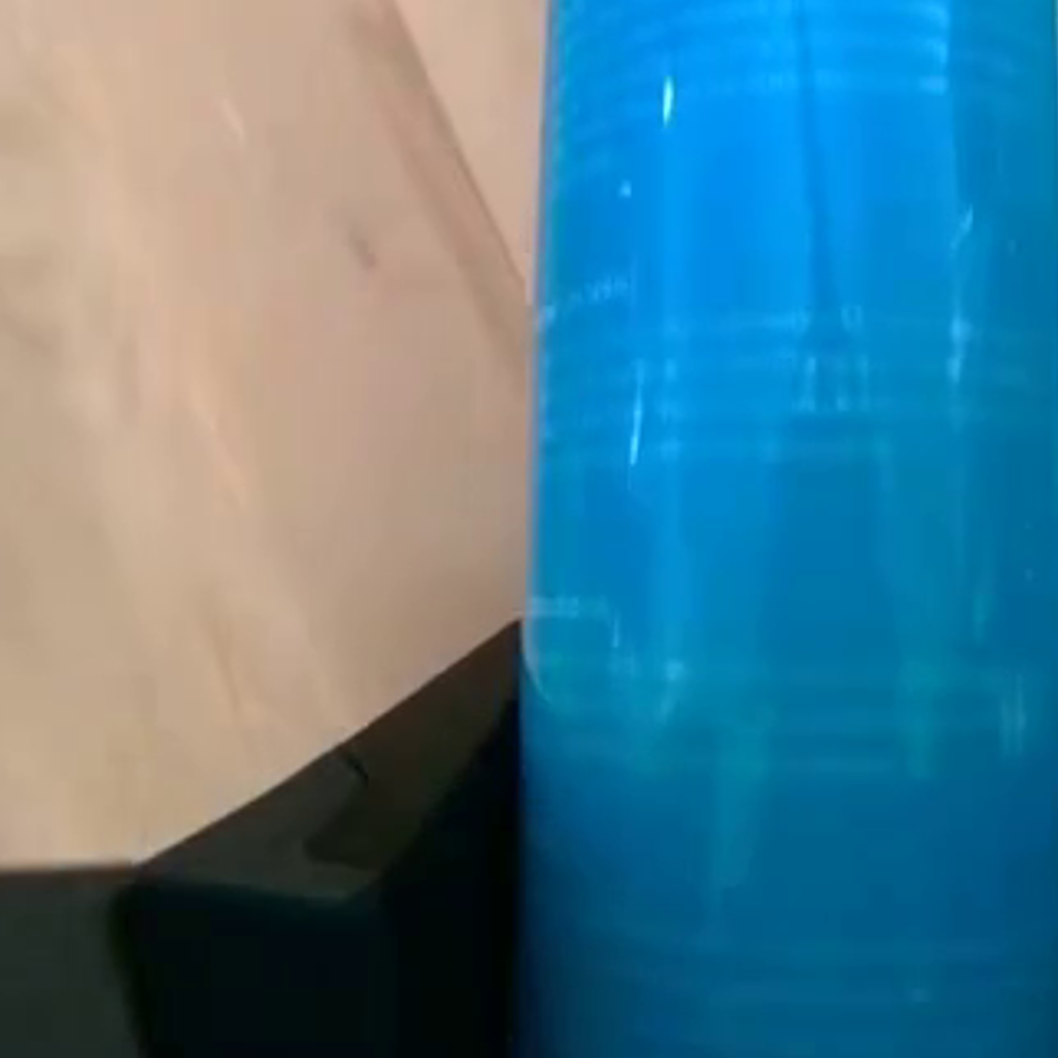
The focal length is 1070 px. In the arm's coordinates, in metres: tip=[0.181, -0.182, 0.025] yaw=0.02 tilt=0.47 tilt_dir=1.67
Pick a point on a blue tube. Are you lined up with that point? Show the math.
Blue tube: at (819, 786)
Spot straight below the gripper: (790, 671)
Offset right in the image ≈ 0.000 m
Offset up in the image ≈ -0.007 m
Image right, in the arm's axes = (cos(yaw), sin(yaw)) = (cos(0.02), sin(0.02)) = (1.000, 0.020)
Image up, in the arm's axes = (-sin(yaw), cos(yaw)) = (-0.020, 1.000)
Move = offset right · image right + offset up · image up = 0.000 · (1.000, 0.020) + (-0.007) · (-0.020, 1.000) = (0.000, -0.007) m
Goal = tip + move = (0.181, -0.182) + (0.000, -0.007) = (0.181, -0.189) m
Distance to move = √(0.000² + (-0.007)²) = 0.007 m
Lined up (within 0.02 m)? 0.007 < 0.02, so yes
